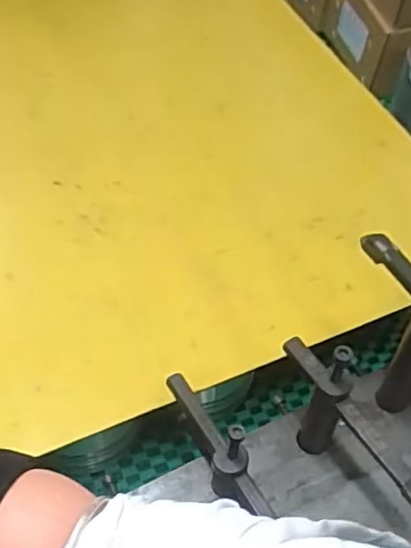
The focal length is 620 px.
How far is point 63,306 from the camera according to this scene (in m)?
0.515

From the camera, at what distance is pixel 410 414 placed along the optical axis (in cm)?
41.4

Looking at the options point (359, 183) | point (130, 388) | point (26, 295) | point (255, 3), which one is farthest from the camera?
point (255, 3)

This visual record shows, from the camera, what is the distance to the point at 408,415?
0.414 meters

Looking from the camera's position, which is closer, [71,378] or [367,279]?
[71,378]

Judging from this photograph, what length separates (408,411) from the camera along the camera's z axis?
41.5 centimetres

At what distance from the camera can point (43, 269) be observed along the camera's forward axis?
53.9 cm

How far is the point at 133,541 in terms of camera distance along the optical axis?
255 mm

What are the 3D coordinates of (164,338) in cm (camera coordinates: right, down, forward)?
(-3.3, 5.3, 49.6)

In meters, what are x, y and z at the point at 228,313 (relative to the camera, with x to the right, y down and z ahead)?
(0.019, 0.035, 0.515)

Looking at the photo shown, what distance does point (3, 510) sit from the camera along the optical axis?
25.5cm

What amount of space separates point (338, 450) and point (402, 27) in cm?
59.9

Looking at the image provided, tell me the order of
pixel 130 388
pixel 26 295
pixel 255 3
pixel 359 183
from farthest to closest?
1. pixel 255 3
2. pixel 359 183
3. pixel 26 295
4. pixel 130 388

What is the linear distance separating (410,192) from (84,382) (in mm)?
350

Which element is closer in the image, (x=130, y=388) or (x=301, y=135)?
(x=130, y=388)

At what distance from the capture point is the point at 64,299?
52.0 cm

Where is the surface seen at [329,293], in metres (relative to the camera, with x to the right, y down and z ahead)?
(0.106, 0.019, 0.538)

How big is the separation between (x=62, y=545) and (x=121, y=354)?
239mm

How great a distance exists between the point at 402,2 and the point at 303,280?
16.65 inches

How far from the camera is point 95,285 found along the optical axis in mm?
528

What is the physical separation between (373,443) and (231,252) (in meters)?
0.266

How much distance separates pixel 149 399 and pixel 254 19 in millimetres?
520
